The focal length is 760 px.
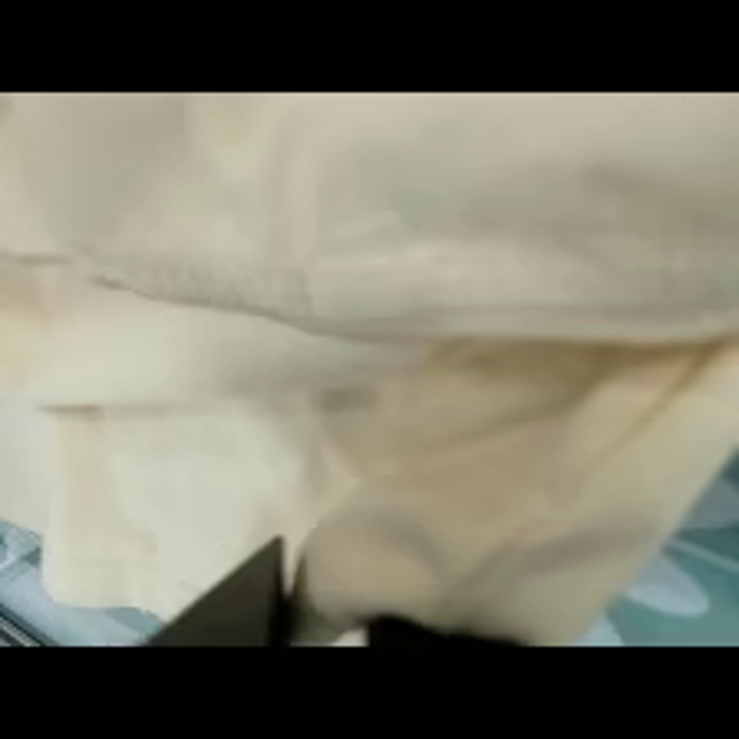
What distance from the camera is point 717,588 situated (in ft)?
0.431

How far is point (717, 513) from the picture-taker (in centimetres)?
12.4

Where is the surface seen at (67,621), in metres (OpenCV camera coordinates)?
(-0.112, 0.093, 0.335)

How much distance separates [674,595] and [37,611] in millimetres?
294

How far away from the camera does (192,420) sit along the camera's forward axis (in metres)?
0.193

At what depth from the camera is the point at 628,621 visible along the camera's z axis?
147 millimetres

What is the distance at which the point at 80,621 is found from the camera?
1.068 feet

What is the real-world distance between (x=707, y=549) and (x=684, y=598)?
13mm

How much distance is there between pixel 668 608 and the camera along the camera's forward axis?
140 mm

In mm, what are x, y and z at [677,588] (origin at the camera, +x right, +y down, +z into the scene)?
(64, 32, 137)

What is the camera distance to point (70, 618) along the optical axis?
331 mm

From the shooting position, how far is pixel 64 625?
0.339m

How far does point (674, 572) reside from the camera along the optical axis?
5.33 inches

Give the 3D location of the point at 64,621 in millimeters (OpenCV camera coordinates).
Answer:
(-114, 94, 337)
